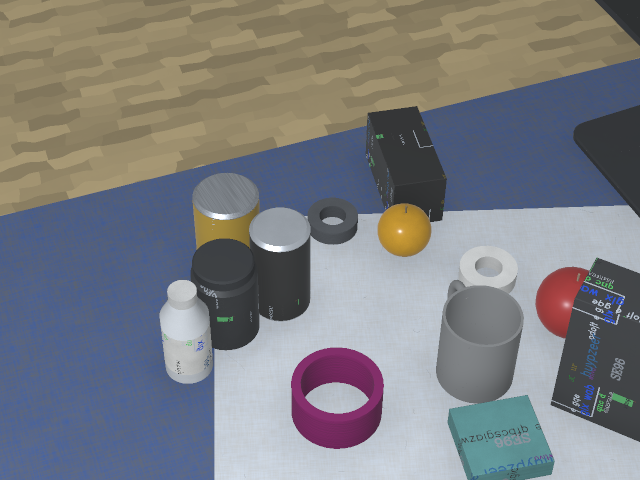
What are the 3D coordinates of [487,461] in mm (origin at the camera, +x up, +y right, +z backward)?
(-222, 168, -1325)

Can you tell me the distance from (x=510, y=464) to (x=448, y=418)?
0.293 feet

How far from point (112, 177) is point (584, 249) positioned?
4.606 feet

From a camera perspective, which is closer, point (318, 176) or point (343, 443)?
point (343, 443)

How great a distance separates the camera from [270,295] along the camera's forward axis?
1.448 m

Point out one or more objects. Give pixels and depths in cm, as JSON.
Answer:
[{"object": "can", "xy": [282, 262], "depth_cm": 140.7}, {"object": "box", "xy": [405, 161], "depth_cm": 156.1}]

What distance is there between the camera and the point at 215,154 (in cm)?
279.7

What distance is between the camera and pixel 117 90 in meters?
2.938

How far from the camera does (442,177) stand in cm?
154.3

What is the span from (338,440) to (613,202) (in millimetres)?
499

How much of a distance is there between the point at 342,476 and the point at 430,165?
16.00 inches

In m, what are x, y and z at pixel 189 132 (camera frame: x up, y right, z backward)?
(0.231, -0.281, -2.844)

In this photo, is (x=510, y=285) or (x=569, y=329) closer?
(x=569, y=329)

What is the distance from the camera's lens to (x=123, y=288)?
1.514 metres

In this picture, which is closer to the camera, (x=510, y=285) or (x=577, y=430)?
(x=577, y=430)

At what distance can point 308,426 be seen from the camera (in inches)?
53.30

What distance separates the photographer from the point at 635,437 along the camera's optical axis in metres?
1.372

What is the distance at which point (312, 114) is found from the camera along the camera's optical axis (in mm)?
2888
